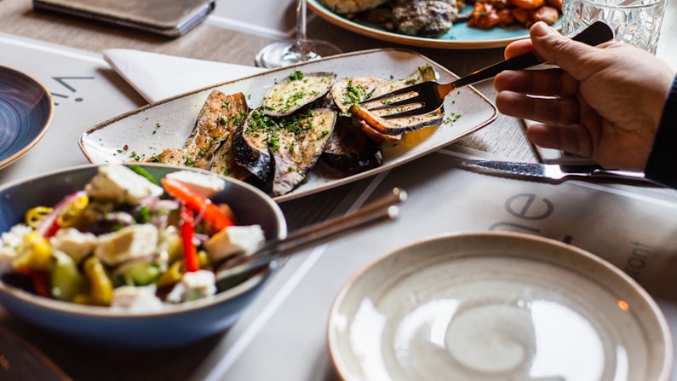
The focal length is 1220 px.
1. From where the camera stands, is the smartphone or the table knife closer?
table knife
